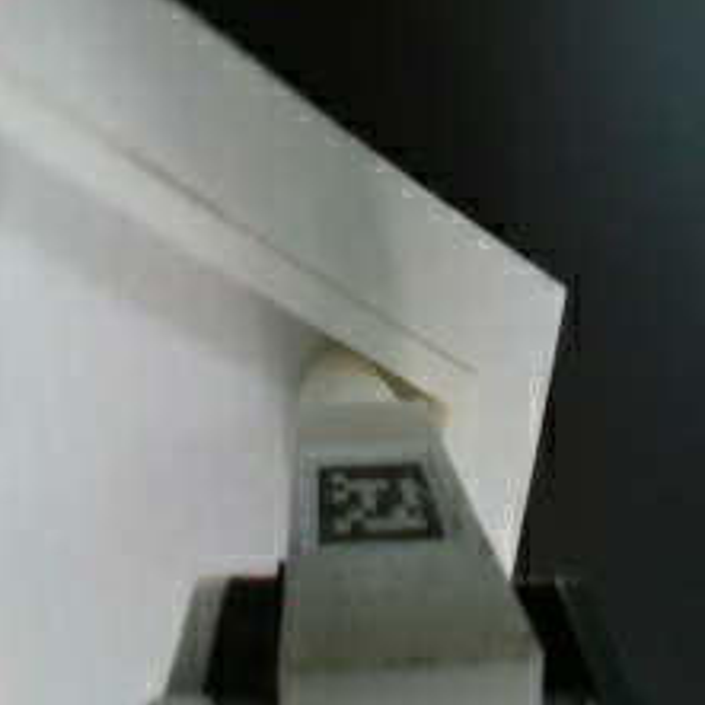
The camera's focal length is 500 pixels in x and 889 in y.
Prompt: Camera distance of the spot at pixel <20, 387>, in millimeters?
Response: 135

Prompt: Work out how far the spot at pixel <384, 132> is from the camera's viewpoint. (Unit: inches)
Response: 6.0

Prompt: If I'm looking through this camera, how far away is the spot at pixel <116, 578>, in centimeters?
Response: 14.5

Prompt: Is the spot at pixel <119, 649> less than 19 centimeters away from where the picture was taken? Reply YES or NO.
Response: YES.

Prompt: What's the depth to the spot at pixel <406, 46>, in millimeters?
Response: 151

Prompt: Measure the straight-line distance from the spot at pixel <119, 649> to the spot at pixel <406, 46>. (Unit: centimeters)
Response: 13.0

